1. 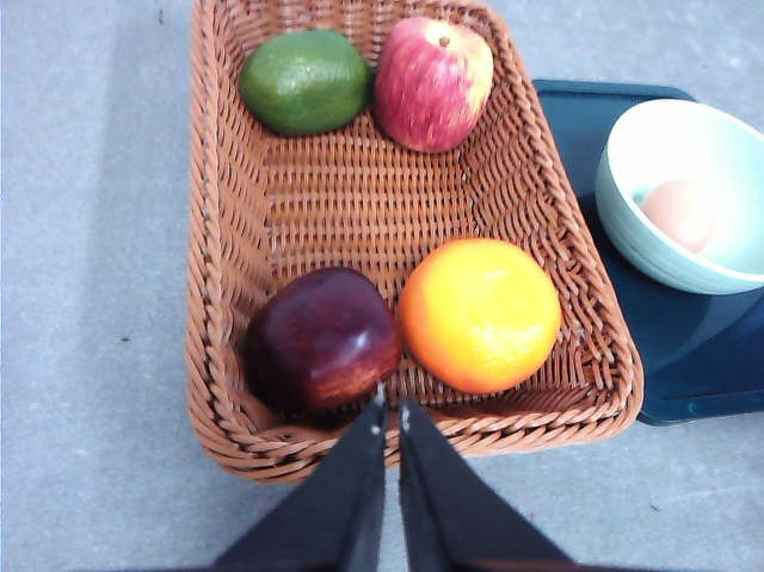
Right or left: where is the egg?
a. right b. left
a
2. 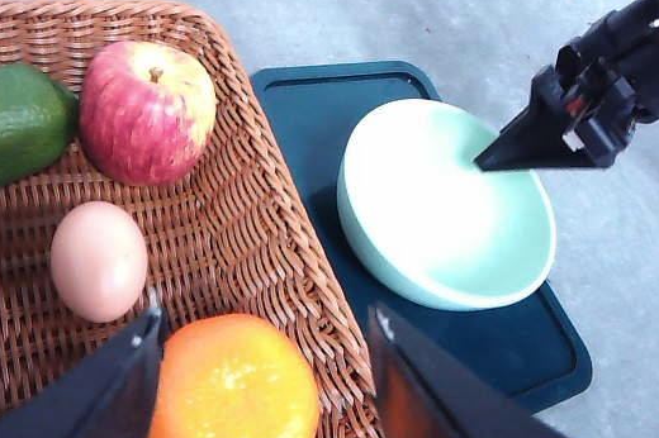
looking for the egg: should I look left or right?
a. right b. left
b
